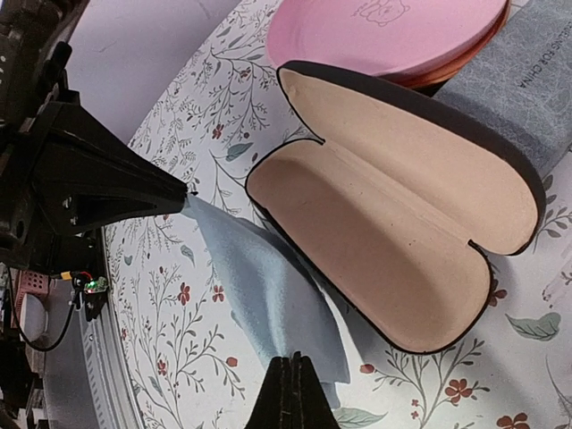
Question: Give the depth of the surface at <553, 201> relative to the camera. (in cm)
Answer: 11.1 centimetres, roughly.

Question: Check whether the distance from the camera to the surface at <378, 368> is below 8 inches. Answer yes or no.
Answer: yes

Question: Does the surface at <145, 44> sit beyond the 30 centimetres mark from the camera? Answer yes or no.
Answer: yes

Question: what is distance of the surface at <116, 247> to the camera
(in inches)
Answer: Looks like 14.6 inches.

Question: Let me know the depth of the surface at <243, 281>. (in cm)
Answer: The depth is 12.2 centimetres.

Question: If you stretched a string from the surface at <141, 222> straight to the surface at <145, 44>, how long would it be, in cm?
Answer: Just about 33.8 centimetres.

